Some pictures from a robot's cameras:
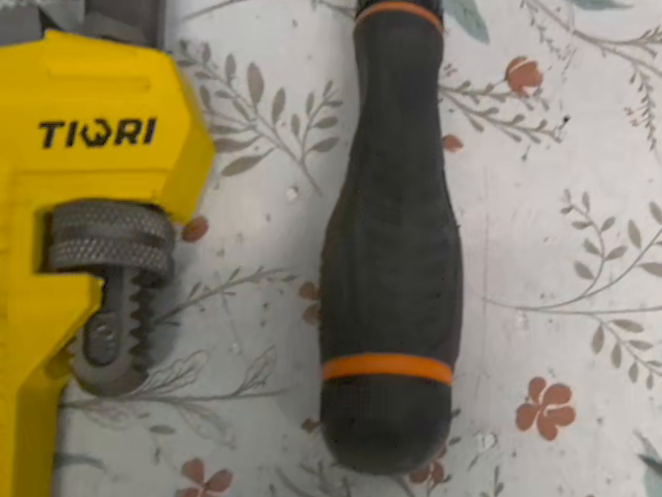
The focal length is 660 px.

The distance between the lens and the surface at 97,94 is 18cm.
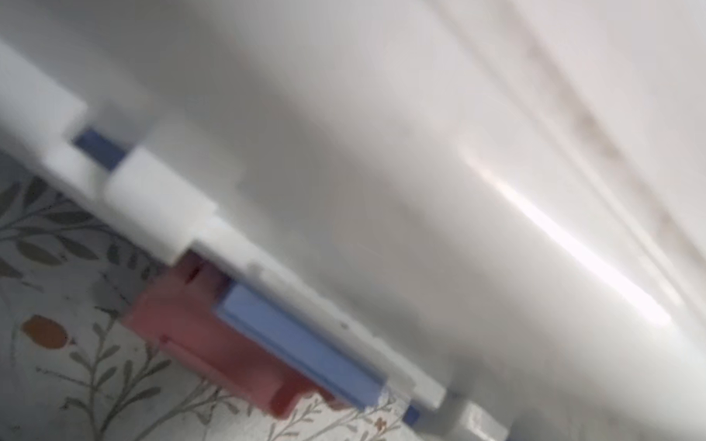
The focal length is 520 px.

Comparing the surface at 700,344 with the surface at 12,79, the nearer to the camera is the surface at 700,344.
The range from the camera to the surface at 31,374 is 14cm.
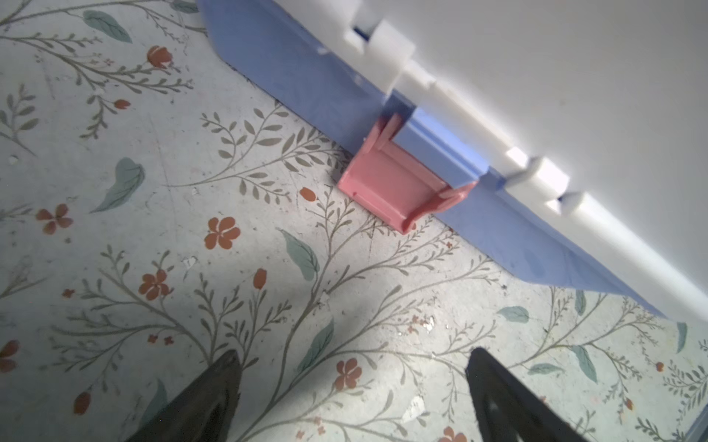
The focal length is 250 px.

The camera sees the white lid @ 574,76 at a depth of 6cm.
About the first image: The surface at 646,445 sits 17cm from the camera.
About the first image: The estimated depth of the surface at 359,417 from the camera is 15cm.
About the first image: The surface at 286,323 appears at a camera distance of 19cm.
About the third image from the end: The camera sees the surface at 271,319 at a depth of 19cm.
